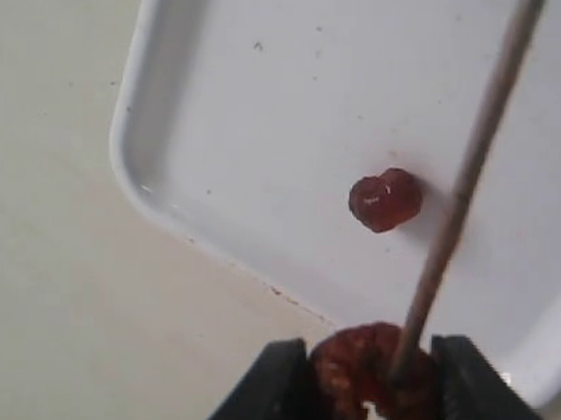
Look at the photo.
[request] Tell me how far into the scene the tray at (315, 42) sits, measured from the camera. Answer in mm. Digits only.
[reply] 229
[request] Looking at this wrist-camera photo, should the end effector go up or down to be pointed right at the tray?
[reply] up
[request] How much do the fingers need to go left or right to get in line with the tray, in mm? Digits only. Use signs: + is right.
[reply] -16
